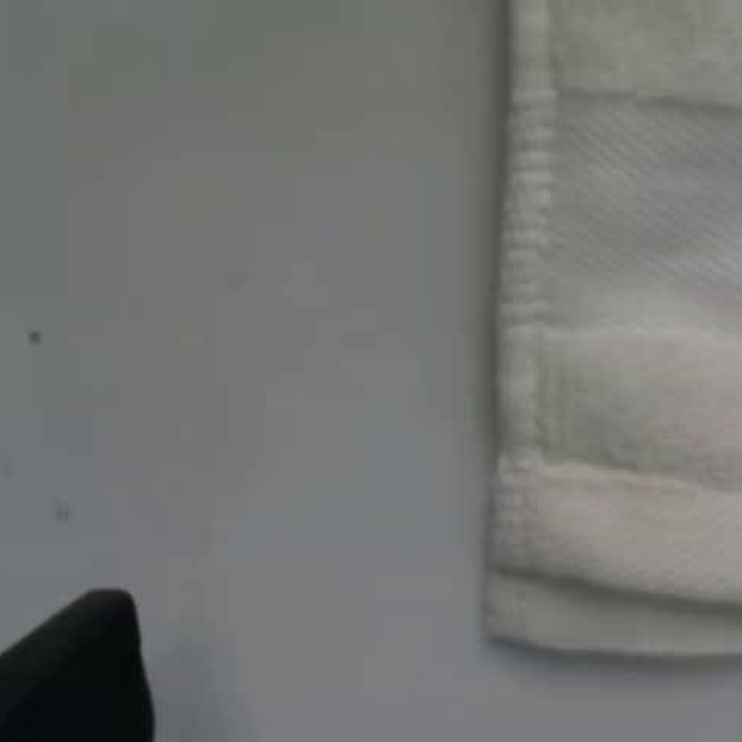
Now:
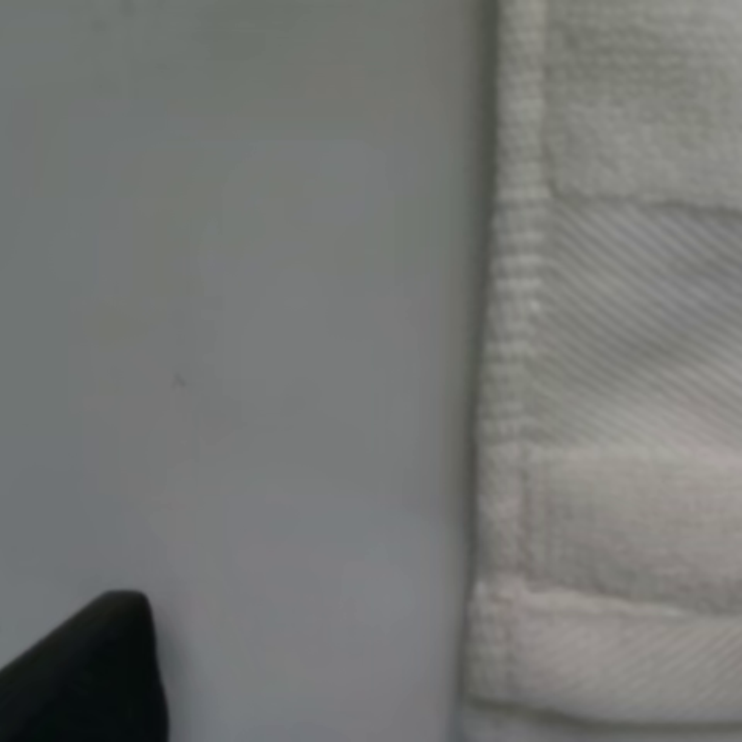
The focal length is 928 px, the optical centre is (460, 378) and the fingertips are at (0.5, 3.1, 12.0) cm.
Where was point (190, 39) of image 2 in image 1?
out of view
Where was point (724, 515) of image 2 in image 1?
[721, 390]
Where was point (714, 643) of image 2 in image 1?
[719, 517]
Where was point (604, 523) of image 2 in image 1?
[611, 396]
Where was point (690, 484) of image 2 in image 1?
[689, 361]
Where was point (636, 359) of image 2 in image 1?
[637, 247]
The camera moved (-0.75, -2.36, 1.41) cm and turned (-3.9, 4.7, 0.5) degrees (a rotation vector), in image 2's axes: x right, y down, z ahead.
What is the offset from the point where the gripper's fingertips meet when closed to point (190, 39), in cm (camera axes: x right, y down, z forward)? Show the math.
In image 1: out of view, so can't triangulate
Depth ≈ 10.1 cm
Right of the camera = (x − centre x) × depth ÷ focal length = (190 − 460) × 10.1 ÷ 928 = -2.9 cm
Down from the camera = (y − centre y) × depth ÷ focal length = (39 − 378) × 10.1 ÷ 928 = -3.7 cm
From the fingertips = (right, down, depth) − fingertips = (-2.9, -3.7, 10.1) − (0.5, 3.1, 12.0) = (-3.4, -6.8, -1.9) cm
If I closed now, would that point be between the fingertips? no
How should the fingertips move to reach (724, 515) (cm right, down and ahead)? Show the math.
In image 1: (721, 390)
Lens distortion: small
Corrected for the turn = (721, 390) rotated by (3.9, -4.7, -0.5) degrees = (641, 325)
Parallax in y = 325 − 515 = -190 px
Pixels from centre = 325 − 378 = -53 px
Depth = (focal length × move down − pixels from centre × move ahead) ÷ parallax = (928 × (-2.36) − (-53) × 1.41) ÷ (-190) = (-2190.08 − (-74.73)) ÷ (-190) = -2115.35 ÷ (-190) = 11.1 cm
Right of the camera = (x − centre x) × depth ÷ focal length = (724 − 460) × 11.1 ÷ 928 = 3.2 cm
Down from the camera = (y − centre y) × depth ÷ focal length = (515 − 378) × 11.1 ÷ 928 = 1.6 cm
From the fingertips = (right, down, depth) − fingertips = (3.2, 1.6, 11.1) − (0.5, 3.1, 12.0) = (2.7, -1.5, -0.9) cm
If I closed now, would that point be between the fingertips? maybe
